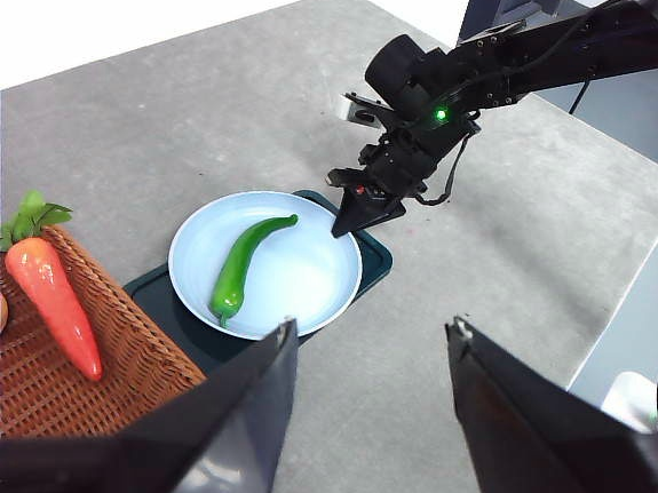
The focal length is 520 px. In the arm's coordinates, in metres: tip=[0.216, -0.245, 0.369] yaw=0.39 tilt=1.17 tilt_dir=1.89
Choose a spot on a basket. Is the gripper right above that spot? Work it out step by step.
Basket: pixel (93, 390)
Spot straight below the gripper: below the picture
Error right in the picture: about -0.190 m
Error up in the picture: about 0.154 m
Picture right, in the arm's axes = (cos(yaw), sin(yaw)) = (cos(0.39), sin(0.39)) = (0.925, 0.380)
Picture up, in the arm's axes = (-sin(yaw), cos(yaw)) = (-0.380, 0.925)
Move = error right * picture right + error up * picture up = -0.190 * (0.925, 0.380) + 0.154 * (-0.380, 0.925) = (-0.234, 0.070) m
Goal = tip + move = (0.216, -0.245) + (-0.234, 0.070) = (-0.018, -0.175) m
Length of the move = sqrt((-0.234)^2 + 0.070^2) = 0.244 m
Lined up (within 0.02 m)? 0.244 >= 0.02, so no
